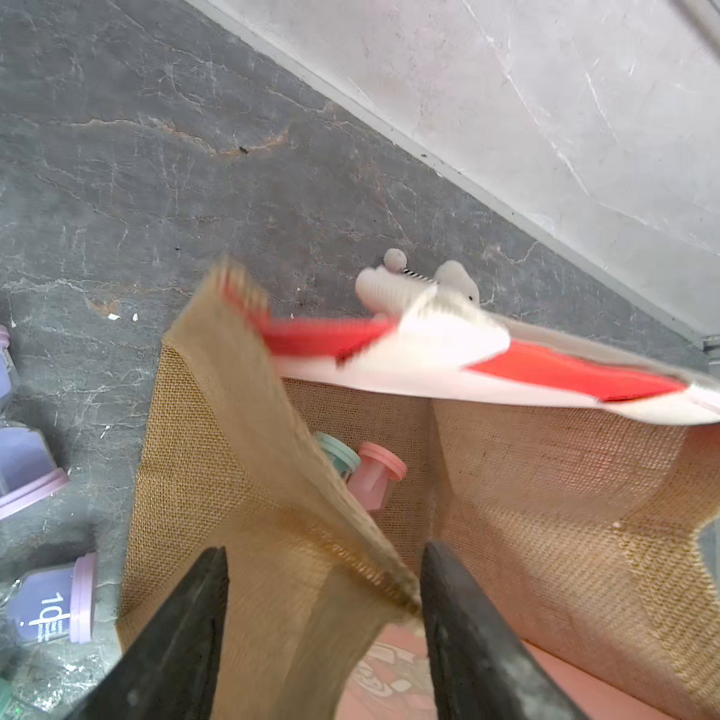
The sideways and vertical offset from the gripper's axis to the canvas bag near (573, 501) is 13 centimetres to the right and 8 centimetres down.
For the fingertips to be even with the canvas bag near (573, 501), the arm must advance 9 centimetres.
